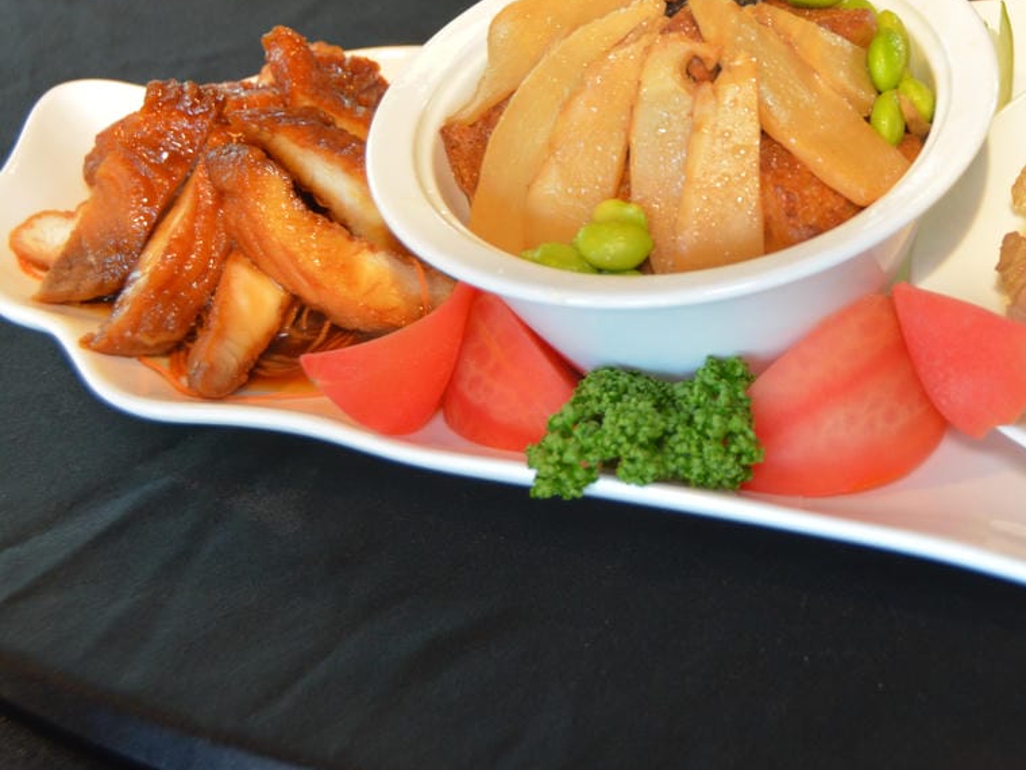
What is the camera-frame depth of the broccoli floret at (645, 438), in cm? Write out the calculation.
Edge pixels: (527, 451), (759, 439)
Actual size across the line of sight ≈ 5.4 cm
Size in the image = √((759 − 527)² + (451 − 439)²) = 232 px
Focal length ≈ 3110 px
Depth = focal length × actual size ÷ size in the image = 3110 × 5.4 ÷ 232 = 72.4 cm
